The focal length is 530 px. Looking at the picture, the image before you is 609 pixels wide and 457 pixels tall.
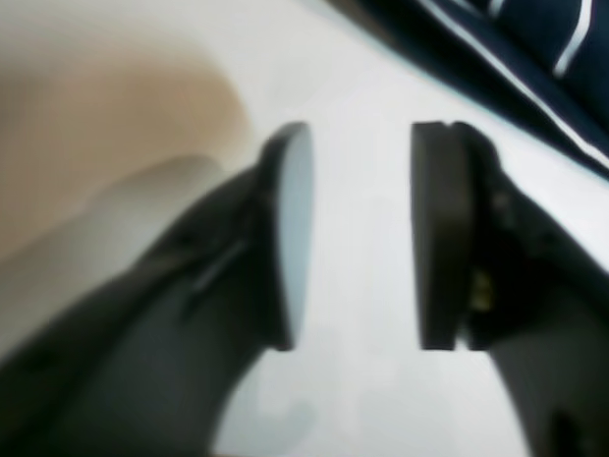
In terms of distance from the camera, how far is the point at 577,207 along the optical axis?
0.175 meters

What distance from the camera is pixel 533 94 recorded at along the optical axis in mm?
159

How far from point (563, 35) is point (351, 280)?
102 millimetres

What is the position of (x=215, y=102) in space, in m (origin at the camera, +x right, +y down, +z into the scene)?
(-0.025, -0.036, 0.155)

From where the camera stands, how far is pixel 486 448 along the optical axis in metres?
0.182

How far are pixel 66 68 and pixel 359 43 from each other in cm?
8.1

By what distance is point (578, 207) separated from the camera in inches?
6.89

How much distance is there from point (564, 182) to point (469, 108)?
44 millimetres

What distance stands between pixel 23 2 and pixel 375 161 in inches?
4.09

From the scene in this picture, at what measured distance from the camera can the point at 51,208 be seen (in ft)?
0.498

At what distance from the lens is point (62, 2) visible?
0.478ft

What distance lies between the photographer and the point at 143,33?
14.9 centimetres

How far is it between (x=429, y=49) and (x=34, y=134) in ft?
0.375

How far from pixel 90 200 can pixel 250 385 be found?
0.069 m

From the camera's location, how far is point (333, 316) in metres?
0.166

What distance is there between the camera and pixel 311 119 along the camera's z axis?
0.159 m

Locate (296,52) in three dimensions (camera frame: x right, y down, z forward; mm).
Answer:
(-2, -52, 156)

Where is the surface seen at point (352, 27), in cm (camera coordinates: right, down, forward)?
(1.5, -6.1, 15.7)
